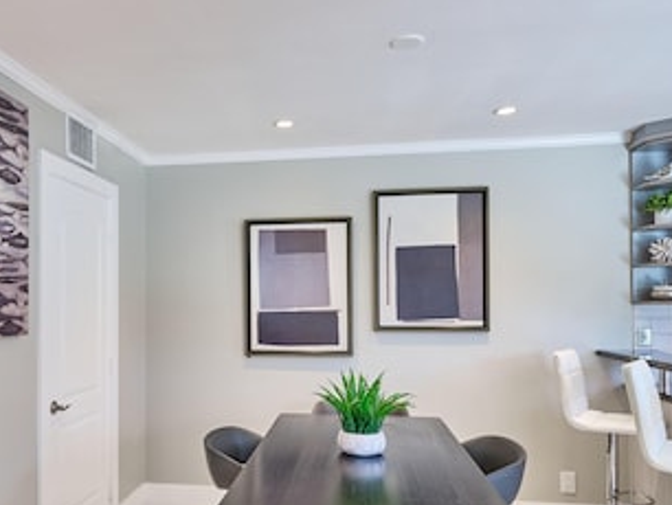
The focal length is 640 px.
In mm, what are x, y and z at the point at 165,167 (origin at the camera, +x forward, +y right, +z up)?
(4433, -1228, 593)

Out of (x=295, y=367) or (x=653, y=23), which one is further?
(x=295, y=367)

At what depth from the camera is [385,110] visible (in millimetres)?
3687

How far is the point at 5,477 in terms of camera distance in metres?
2.48

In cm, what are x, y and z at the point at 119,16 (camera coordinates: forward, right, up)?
(231, -81, 86)

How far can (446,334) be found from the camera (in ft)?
14.2

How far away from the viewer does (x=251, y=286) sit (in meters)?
4.32

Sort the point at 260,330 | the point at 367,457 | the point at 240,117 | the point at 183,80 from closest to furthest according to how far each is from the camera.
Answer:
the point at 367,457 < the point at 183,80 < the point at 240,117 < the point at 260,330

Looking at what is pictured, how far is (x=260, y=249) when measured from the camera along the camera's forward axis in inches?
171

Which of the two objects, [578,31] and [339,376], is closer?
[578,31]

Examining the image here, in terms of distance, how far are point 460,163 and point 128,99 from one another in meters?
2.21

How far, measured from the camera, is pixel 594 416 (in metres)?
3.68

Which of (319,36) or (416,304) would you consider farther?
(416,304)

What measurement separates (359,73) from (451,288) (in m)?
1.76

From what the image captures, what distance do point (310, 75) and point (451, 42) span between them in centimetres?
64

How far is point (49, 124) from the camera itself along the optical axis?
3013mm

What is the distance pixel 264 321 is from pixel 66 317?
1493 mm

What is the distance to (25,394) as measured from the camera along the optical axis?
2.67 metres

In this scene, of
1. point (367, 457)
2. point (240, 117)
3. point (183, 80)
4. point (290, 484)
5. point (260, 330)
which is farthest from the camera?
point (260, 330)

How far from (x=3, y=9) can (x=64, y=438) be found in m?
2.05

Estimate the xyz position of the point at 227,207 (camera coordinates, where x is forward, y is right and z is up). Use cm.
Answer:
(441, -78, 30)

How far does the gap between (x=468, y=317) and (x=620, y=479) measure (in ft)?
4.46

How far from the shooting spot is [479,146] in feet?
14.5
